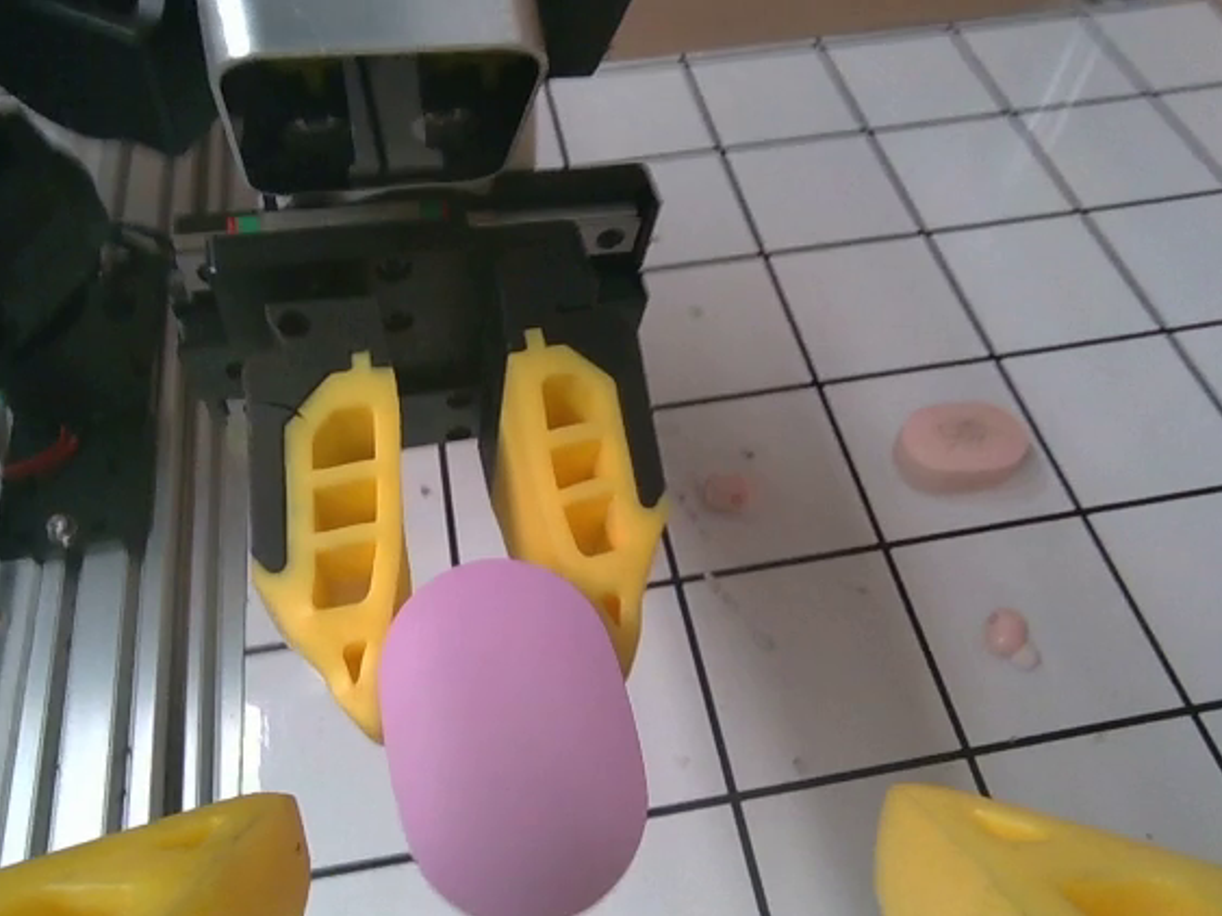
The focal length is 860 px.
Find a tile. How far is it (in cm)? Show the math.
Pixel: (821, 680)
Edges: (802, 565), (842, 772)
Apparent span = √((842 − 802)² + (772 − 565)²) = 211 px
Actual span ≈ 9.4 cm
Distance from the camera = focal length × actual span ÷ apparent span = 860 × 9.4 ÷ 211 = 38.3 cm
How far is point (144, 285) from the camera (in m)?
0.468
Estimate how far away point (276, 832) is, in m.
0.086
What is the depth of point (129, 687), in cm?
37.7
